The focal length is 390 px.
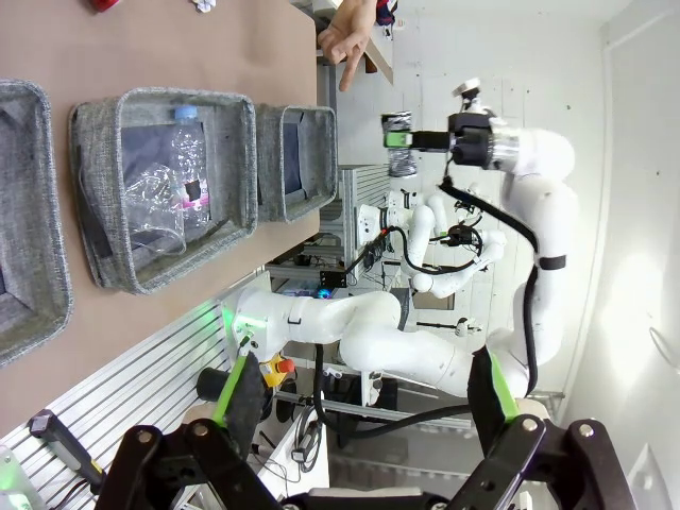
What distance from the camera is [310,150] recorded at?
36.04 inches

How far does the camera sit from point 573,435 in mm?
87

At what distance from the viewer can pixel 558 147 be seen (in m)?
0.588

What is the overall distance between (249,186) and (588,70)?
3605mm

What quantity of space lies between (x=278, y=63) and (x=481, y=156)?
0.483 metres

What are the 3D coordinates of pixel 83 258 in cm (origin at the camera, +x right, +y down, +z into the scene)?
(-30.0, -0.3, 37.3)

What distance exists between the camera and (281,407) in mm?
1151

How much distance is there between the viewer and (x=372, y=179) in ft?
7.535

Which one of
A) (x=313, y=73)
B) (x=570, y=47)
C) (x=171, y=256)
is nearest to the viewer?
(x=171, y=256)

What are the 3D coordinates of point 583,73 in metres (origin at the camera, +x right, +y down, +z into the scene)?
(2.200, -1.722, 2.767)

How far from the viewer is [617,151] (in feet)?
8.695

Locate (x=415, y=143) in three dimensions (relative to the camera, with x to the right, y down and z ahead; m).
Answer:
(0.113, -0.185, 0.584)

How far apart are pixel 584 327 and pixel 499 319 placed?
35.80 inches

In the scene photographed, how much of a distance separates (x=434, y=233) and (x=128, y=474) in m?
2.245

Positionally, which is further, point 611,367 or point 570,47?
point 570,47

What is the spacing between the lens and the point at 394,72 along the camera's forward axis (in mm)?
3367

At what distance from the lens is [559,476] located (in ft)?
0.278

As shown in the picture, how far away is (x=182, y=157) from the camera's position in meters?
0.476

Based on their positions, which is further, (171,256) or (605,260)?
(605,260)

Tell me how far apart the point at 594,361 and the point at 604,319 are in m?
0.406

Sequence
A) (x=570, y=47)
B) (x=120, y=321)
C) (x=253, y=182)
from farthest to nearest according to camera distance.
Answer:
(x=570, y=47), (x=253, y=182), (x=120, y=321)

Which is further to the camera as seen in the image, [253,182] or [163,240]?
[253,182]

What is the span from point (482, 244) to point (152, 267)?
159.5cm
